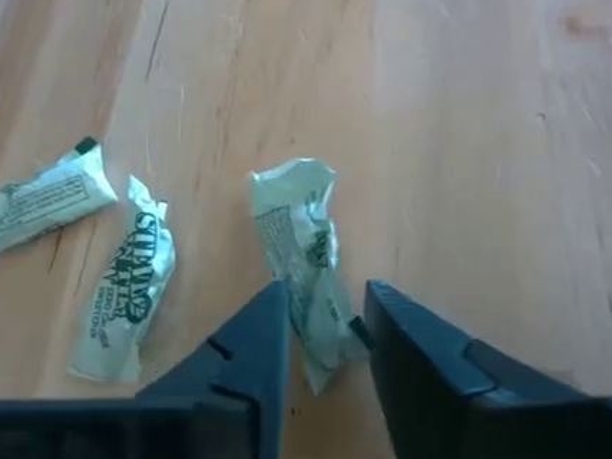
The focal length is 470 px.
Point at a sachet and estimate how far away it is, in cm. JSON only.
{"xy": [321, 316], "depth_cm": 9.9}
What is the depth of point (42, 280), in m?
0.141
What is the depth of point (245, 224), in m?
0.127
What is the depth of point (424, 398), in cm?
7.6
